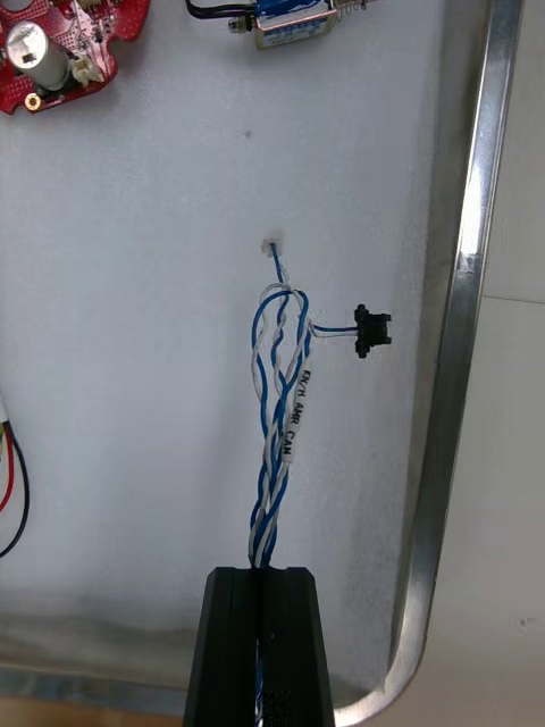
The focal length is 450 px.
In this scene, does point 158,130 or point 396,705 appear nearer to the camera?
point 158,130

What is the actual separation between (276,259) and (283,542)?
11.7 centimetres

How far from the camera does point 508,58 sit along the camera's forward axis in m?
0.148

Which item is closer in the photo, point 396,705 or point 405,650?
point 405,650

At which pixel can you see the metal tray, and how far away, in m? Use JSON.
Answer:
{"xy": [468, 318], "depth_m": 0.162}

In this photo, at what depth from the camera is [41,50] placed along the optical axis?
15.2cm

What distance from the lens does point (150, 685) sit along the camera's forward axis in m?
0.167

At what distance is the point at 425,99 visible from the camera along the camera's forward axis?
0.176 metres

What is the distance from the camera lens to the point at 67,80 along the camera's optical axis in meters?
0.166

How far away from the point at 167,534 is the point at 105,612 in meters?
0.044

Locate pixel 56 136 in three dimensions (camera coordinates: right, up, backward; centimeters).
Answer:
(-8.2, 9.0, -17.7)

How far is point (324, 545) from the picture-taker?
0.620 feet

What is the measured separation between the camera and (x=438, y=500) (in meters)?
0.167

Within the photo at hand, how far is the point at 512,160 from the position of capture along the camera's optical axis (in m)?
0.182

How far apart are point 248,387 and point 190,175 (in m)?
0.088

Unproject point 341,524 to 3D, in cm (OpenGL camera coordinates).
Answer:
(3.3, -6.8, -18.9)

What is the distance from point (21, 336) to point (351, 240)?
140 millimetres

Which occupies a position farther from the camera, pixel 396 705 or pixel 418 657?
pixel 396 705
